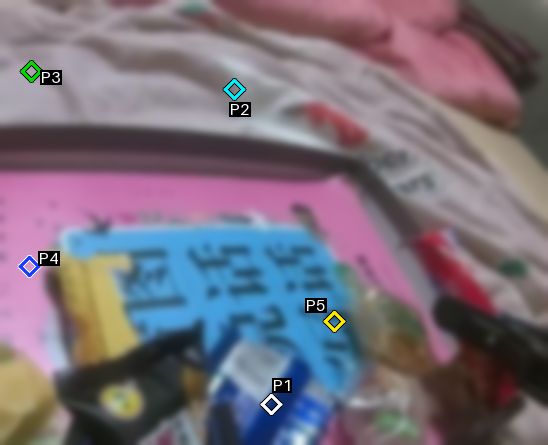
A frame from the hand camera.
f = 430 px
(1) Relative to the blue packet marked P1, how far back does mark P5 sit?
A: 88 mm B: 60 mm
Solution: A
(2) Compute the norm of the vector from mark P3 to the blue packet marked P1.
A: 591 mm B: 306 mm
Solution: B
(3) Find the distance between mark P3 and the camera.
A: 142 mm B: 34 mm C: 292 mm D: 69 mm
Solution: C
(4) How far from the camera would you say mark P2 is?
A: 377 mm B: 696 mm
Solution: A
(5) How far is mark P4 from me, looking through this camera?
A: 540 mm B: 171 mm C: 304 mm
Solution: B
